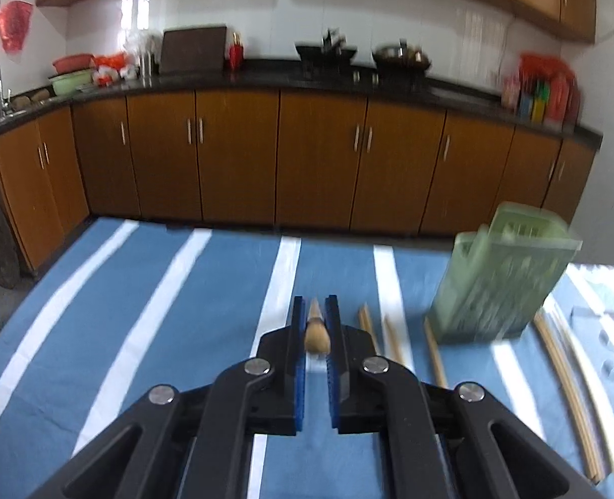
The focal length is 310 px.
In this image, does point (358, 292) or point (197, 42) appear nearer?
point (358, 292)

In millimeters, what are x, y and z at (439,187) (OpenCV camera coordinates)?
(651, -299, 1404)

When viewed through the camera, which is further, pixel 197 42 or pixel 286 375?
pixel 197 42

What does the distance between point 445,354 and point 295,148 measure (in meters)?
1.178

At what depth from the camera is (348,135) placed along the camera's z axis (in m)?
1.271

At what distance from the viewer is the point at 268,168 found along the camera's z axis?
1.367 m

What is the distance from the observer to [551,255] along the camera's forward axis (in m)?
0.223

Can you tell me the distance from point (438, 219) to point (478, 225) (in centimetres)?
25.9

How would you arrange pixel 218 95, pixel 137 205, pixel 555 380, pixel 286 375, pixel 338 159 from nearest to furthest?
pixel 286 375
pixel 555 380
pixel 218 95
pixel 338 159
pixel 137 205

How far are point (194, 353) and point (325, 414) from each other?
0.132 m

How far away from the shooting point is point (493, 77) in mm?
1513

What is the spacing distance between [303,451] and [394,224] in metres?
1.433

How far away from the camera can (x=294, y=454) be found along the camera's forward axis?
201 mm

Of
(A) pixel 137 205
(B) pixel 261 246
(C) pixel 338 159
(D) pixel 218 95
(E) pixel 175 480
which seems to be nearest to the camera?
(E) pixel 175 480

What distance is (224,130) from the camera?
1.256 meters

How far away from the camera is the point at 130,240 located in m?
0.400

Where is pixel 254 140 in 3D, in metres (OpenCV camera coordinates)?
(-0.232, -0.474, 1.286)

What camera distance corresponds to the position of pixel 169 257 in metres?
0.379

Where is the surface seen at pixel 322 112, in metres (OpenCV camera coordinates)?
(0.064, -0.573, 1.215)

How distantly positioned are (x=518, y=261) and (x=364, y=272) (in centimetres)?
19.9

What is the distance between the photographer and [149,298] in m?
0.318

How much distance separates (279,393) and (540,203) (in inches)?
76.22

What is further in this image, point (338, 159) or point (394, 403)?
point (338, 159)
